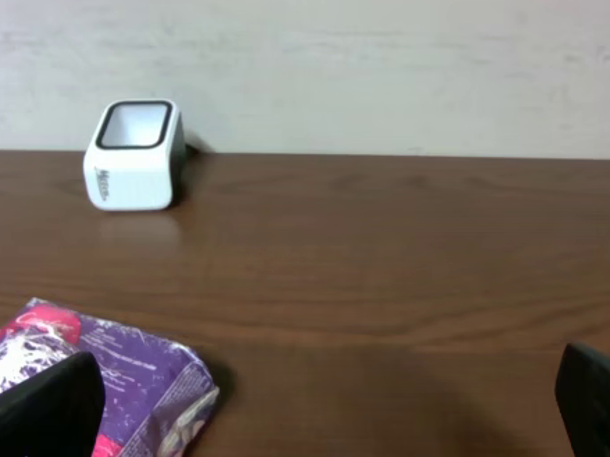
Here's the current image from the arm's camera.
> Do I correct left or right to get aligned with the purple packet?
left
> how far in front of the tool tip is the purple packet, along the approach
Measure in m. Roughly is fine.
approximately 0.09 metres
